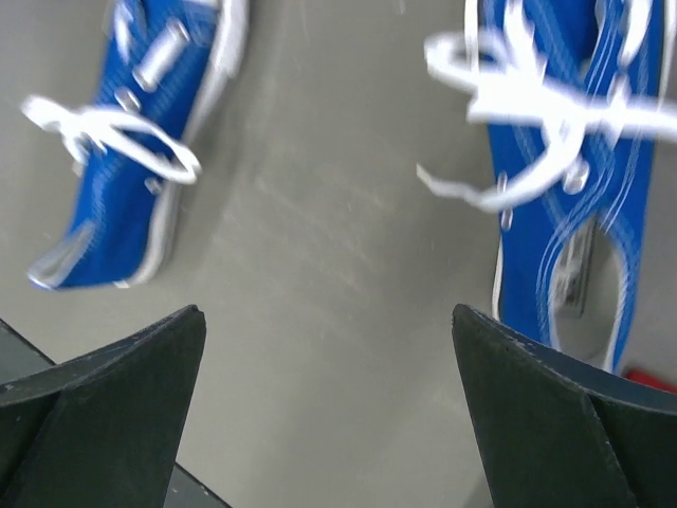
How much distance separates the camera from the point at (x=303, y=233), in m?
0.283 m
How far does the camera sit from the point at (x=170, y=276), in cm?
32.1 cm
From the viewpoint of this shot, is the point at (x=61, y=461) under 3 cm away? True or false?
false
